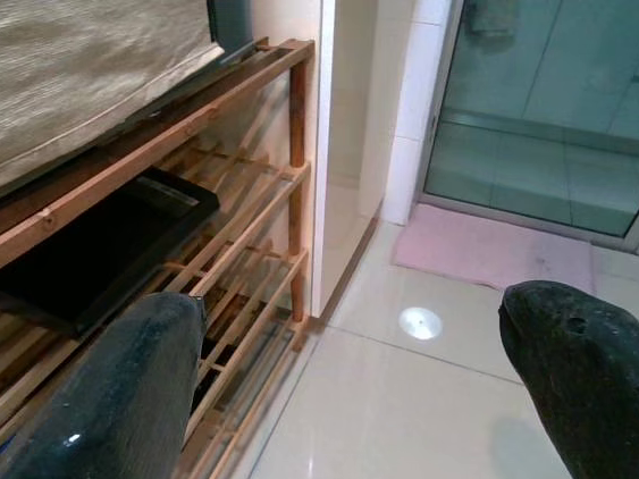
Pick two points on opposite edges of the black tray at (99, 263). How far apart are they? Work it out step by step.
True size: about 25.3 cm
Endpoints: (23, 316), (206, 191)
Size in pixels = sqrt((206 - 23)^2 + (316 - 191)^2) = 222 px
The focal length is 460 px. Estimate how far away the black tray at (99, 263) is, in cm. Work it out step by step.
Distance = focal length * true size / size in pixels = 460 * 25.3 / 222 = 52.4 cm
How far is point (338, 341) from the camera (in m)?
0.984
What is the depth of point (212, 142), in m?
0.772
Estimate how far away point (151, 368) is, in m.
0.069
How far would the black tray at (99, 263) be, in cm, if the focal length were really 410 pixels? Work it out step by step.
Distance = focal length * true size / size in pixels = 410 * 25.3 / 222 = 46.7 cm
